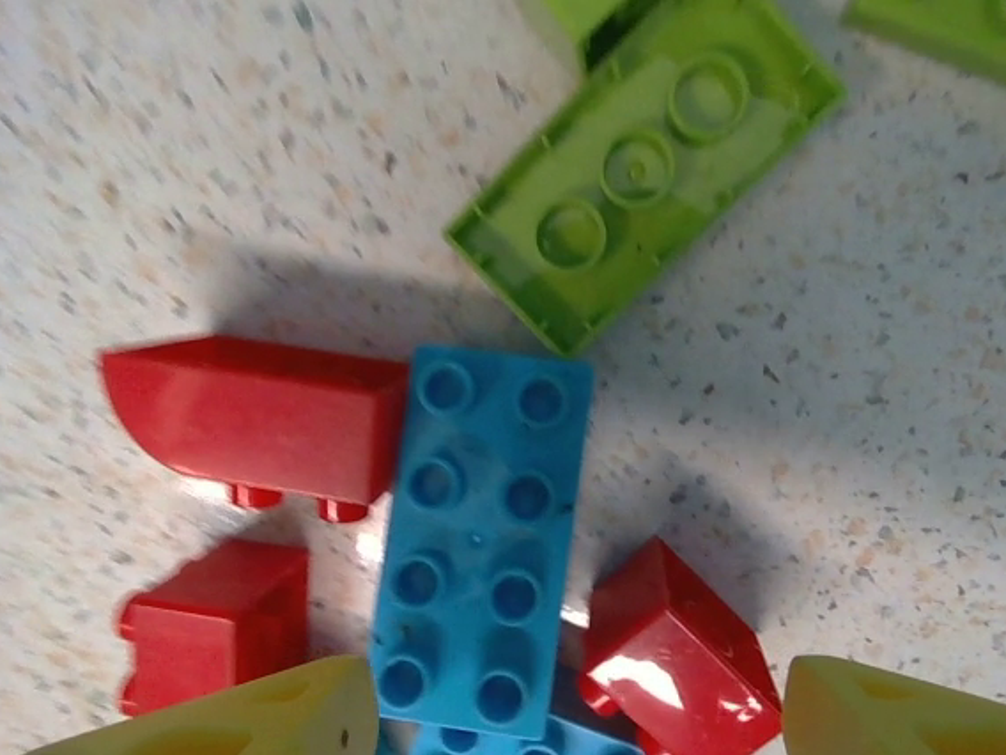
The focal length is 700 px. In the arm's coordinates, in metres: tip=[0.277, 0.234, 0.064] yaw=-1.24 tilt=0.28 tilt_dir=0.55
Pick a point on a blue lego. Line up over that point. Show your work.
Blue lego: pixel (480, 530)
Where the gripper would land: (591, 550)
Offset right in the image ~ -0.018 m
Offset up in the image ~ 0.013 m
Image right, in the arm's axes = (cos(yaw), sin(yaw)) = (cos(-1.24), sin(-1.24)) = (0.325, -0.946)
Image up, in the arm's axes = (-sin(yaw), cos(yaw)) = (0.946, 0.325)
Move = offset right * image right + offset up * image up = -0.018 * (0.325, -0.946) + 0.013 * (0.946, 0.325) = (0.006, 0.021) m
New position = tip + move = (0.277, 0.234) + (0.006, 0.021) = (0.283, 0.255) m
Distance to move = sqrt(0.006**2 + 0.021**2) = 0.022 m
Lined up before the move (within 0.02 m)? 0.022 >= 0.02, so no
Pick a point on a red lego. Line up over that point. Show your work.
Red lego: pixel (673, 660)
Where the gripper would land: (591, 550)
Offset right in the image ~ 0.014 m
Offset up in the image ~ -0.008 m
Image right, in the arm's axes = (cos(yaw), sin(yaw)) = (cos(-1.24), sin(-1.24)) = (0.325, -0.946)
Image up, in the arm's axes = (-sin(yaw), cos(yaw)) = (0.946, 0.325)
Move = offset right * image right + offset up * image up = 0.014 * (0.325, -0.946) + (-0.008) * (0.946, 0.325) = (-0.003, -0.016) m
New position = tip + move = (0.277, 0.234) + (-0.003, -0.016) = (0.274, 0.218) m
Distance to move = sqrt((-0.003)**2 + (-0.016)**2) = 0.016 m
Lined up before the move (within 0.02 m)? 0.016 < 0.02, so yes
